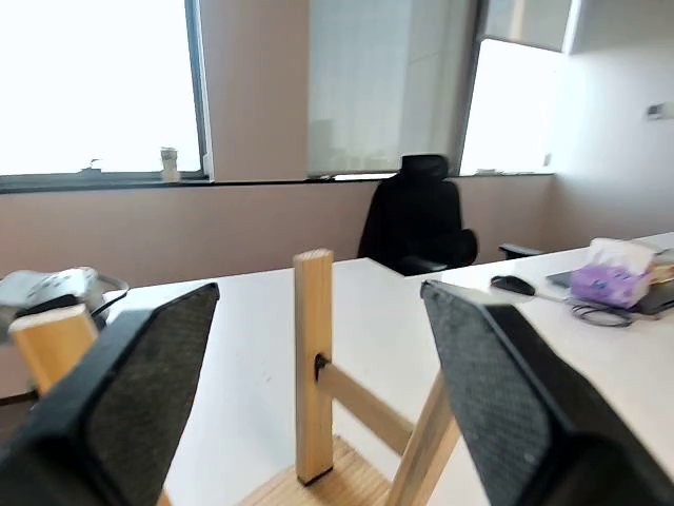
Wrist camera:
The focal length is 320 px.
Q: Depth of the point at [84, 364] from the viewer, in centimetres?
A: Measured from the camera, the point at [84, 364] is 6.1 cm away.
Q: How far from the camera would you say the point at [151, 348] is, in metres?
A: The distance from the camera to the point at [151, 348] is 0.068 m.
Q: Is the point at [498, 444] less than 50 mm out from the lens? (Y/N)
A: N.
